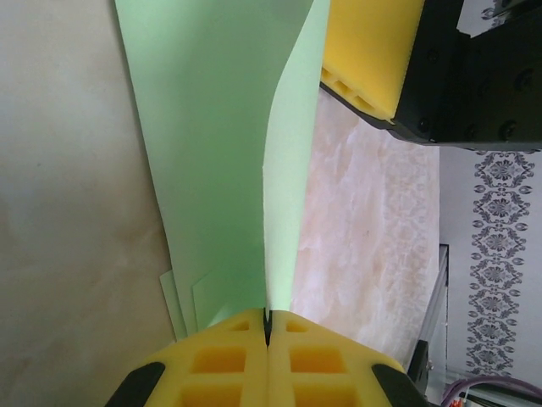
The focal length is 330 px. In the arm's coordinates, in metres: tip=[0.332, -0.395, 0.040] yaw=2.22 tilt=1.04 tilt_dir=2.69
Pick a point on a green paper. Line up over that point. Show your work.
Green paper: pixel (166, 279)
Going straight down, the gripper lands at: (211, 311)
Gap right in the image ≈ -0.018 m
Gap up in the image ≈ 0.015 m
Image right, in the arm's axes = (cos(yaw), sin(yaw)) = (cos(2.22), sin(2.22)) = (-0.605, 0.797)
Image up, in the arm's axes = (-sin(yaw), cos(yaw)) = (-0.797, -0.605)
Move = gap right * image right + gap up * image up = -0.018 * (-0.605, 0.797) + 0.015 * (-0.797, -0.605) = (-0.001, -0.023) m
Goal = tip + move = (0.332, -0.395) + (-0.001, -0.023) = (0.331, -0.418) m
Length of the move = sqrt((-0.001)^2 + (-0.023)^2) = 0.023 m
Lined up already (within 0.02 m)? 0.023 >= 0.02, so no
